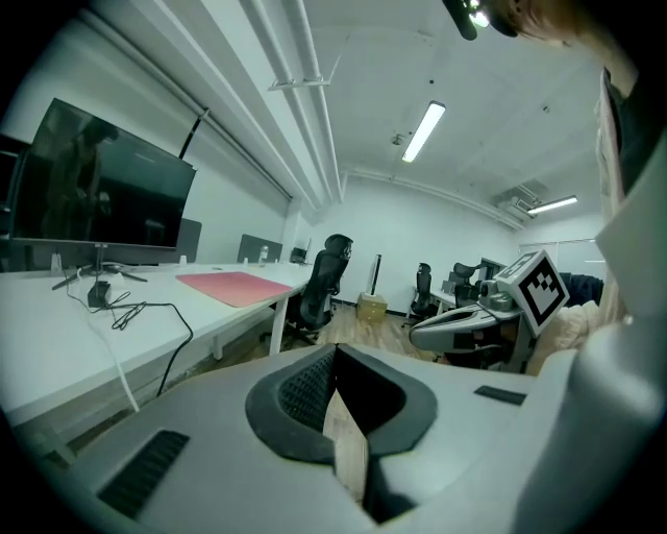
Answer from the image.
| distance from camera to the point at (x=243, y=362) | 3 ft. |
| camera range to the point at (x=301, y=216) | 8 ft. |
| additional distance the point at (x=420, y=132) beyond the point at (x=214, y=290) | 3 ft. |
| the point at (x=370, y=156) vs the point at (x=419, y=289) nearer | The point at (x=419, y=289). |
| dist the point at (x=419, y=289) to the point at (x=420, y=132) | 8 ft. |
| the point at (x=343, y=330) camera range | 7 ft. |
